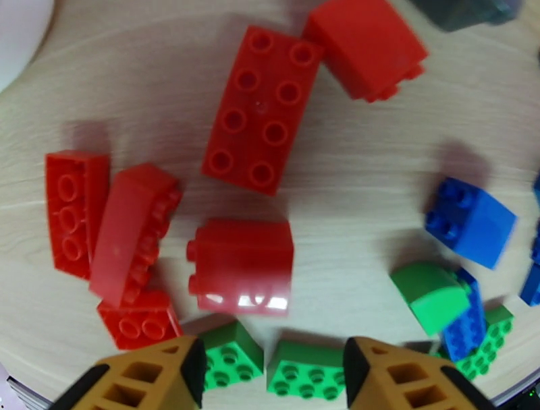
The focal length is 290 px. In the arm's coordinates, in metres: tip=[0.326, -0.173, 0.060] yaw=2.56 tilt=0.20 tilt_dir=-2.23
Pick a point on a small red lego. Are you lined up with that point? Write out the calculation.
Small red lego: pixel (276, 65)
Spot straight below the gripper: (276, 316)
Gap right in the picture ≈ -0.002 m
Gap up in the picture ≈ 0.097 m
Picture right, in the arm's axes = (cos(yaw), sin(yaw)) = (cos(2.56), sin(2.56)) = (-0.836, 0.549)
Picture up, in the arm's axes = (-sin(yaw), cos(yaw)) = (-0.549, -0.836)
Move = gap right × picture right + gap up × picture up = -0.002 × (-0.836, 0.549) + 0.097 × (-0.549, -0.836) = (-0.052, -0.082) m
New position = tip + move = (0.326, -0.173) + (-0.052, -0.082) = (0.274, -0.255) m
Distance to move = √((-0.052)² + (-0.082)²) = 0.097 m
Lined up (within 0.02 m)? 0.097 ≥ 0.02, so no
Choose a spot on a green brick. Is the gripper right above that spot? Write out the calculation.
Green brick: pixel (235, 357)
Spot straight below the gripper: (276, 316)
Gap right in the picture ≈ -0.021 m
Gap up in the picture ≈ -0.041 m
Picture right, in the arm's axes = (cos(yaw), sin(yaw)) = (cos(2.56), sin(2.56)) = (-0.836, 0.549)
Picture up, in the arm's axes = (-sin(yaw), cos(yaw)) = (-0.549, -0.836)
Move = gap right × picture right + gap up × picture up = -0.021 × (-0.836, 0.549) + (-0.041) × (-0.549, -0.836) = (0.040, 0.023) m
New position = tip + move = (0.326, -0.173) + (0.040, 0.023) = (0.366, -0.150) m
Distance to move = √(0.040² + 0.023²) = 0.046 m
Lined up (within 0.02 m)? 0.046 ≥ 0.02, so no
